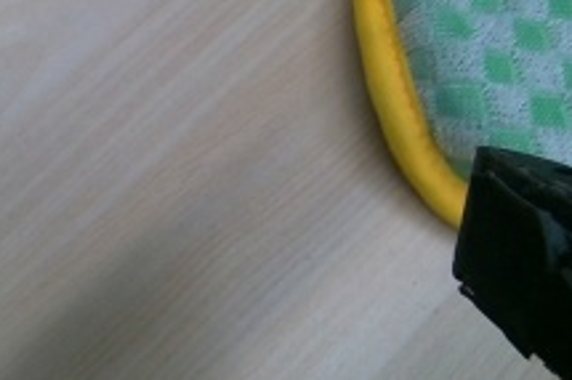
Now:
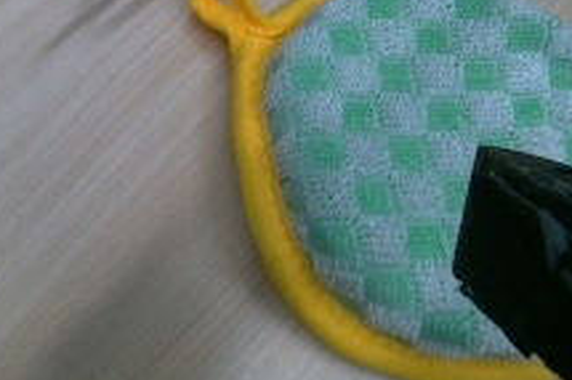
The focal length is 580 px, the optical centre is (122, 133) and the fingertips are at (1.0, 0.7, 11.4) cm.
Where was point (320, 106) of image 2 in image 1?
out of view
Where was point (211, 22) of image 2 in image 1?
out of view
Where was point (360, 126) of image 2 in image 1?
[486, 5]
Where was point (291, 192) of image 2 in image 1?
[419, 61]
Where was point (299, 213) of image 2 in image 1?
[427, 79]
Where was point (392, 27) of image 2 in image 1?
out of view
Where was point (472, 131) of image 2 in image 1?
out of view
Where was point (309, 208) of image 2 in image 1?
[438, 73]
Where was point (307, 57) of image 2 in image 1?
out of view
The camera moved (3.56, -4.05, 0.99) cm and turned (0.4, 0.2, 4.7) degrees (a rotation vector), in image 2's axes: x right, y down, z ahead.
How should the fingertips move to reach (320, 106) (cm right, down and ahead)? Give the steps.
Same point in image 1: out of view, so can't triangulate
Depth by eye ≈ 15.1 cm
Right of the camera = (x - centre x) * depth / focal length = (320 - 122) * 15.1 / 580 = 5.2 cm
Down from the camera = (y - centre y) * depth / focal length = (106 - 133) * 15.1 / 580 = -0.7 cm
From the fingertips = (right, down, depth) - fingertips = (5.2, -0.7, 15.1) - (1.0, 0.7, 11.4) = (4.2, -1.4, 3.7) cm
Is that point where the fingertips would close? no
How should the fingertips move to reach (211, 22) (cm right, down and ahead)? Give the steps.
Same point in image 1: out of view, so can't triangulate
Depth by eye ≈ 18.1 cm
Right of the camera = (x - centre x) * depth / focal length = (211 - 122) * 18.1 / 580 = 2.8 cm
Down from the camera = (y - centre y) * depth / focal length = (22 - 133) * 18.1 / 580 = -3.5 cm
From the fingertips = (right, down, depth) - fingertips = (2.8, -3.5, 18.1) - (1.0, 0.7, 11.4) = (1.8, -4.2, 6.7) cm
Is that point where the fingertips would close? no
